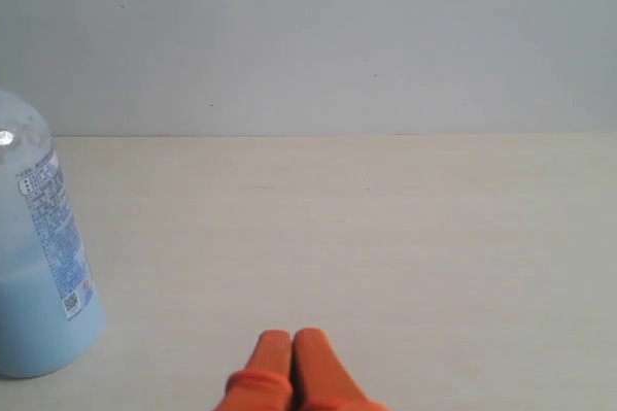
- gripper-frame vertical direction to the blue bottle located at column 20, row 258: down
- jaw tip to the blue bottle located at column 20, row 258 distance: 0.25 m
